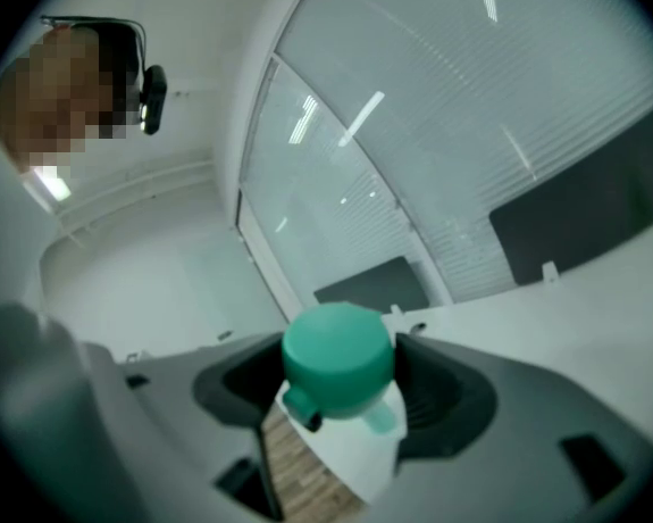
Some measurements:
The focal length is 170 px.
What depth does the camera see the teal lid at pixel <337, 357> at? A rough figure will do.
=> 7cm
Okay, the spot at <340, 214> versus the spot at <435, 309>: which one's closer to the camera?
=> The spot at <435, 309>
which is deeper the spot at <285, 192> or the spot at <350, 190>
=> The spot at <285, 192>
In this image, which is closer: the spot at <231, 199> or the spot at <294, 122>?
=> The spot at <294, 122>
